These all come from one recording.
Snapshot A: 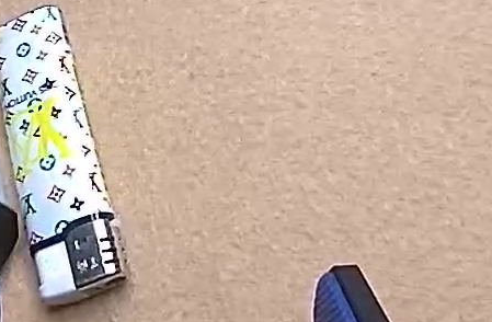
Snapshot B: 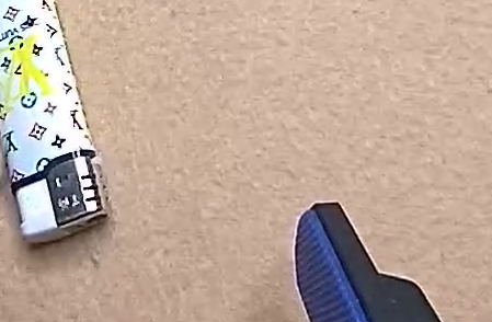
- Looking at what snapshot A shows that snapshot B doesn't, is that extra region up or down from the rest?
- Up.
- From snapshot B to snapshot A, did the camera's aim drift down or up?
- Up.
